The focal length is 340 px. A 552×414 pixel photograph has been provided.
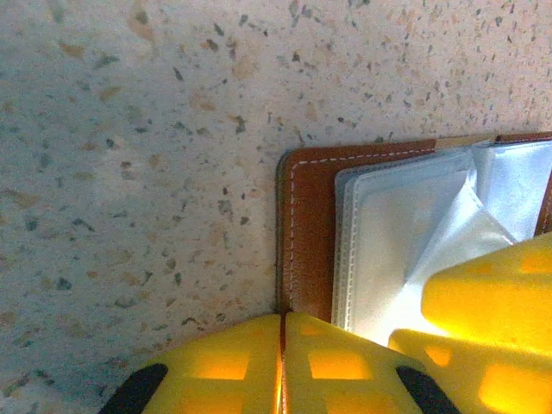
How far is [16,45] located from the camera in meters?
0.048

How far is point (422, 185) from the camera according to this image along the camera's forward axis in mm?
100

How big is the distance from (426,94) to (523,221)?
0.096 meters

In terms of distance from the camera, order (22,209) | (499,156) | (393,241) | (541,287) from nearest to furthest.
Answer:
(22,209), (541,287), (393,241), (499,156)

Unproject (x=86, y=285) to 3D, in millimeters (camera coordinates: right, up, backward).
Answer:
(-35, -15, -61)

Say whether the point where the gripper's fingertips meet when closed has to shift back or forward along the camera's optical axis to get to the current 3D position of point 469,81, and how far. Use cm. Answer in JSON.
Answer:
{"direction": "forward", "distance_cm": 2.4}

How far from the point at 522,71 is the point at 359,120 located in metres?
0.099

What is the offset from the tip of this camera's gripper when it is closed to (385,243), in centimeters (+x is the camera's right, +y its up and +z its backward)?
(3.0, 2.4, -0.3)

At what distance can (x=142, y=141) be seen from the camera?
61mm

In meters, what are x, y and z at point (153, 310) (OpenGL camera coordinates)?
(-0.026, -0.022, -0.070)

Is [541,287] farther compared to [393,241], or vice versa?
[393,241]

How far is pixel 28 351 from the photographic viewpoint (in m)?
0.058

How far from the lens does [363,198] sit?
0.280ft

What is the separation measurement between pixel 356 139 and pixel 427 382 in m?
0.060

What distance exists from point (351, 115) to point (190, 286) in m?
0.059

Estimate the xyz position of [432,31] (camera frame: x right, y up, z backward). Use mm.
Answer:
(47, 52, -99)

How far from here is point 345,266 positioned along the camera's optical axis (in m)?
0.090

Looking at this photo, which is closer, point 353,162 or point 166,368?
point 166,368

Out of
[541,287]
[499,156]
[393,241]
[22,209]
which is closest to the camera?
[22,209]

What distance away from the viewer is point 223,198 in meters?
0.073

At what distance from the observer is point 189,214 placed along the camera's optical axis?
69 mm

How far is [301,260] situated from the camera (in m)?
0.086

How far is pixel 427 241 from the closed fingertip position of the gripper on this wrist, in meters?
0.057

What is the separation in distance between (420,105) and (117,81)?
0.087 metres

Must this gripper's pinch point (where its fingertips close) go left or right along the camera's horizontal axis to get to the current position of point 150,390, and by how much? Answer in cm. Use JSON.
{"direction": "left", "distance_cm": 2.2}

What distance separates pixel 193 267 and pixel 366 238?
0.046 m

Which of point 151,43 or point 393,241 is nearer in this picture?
point 151,43
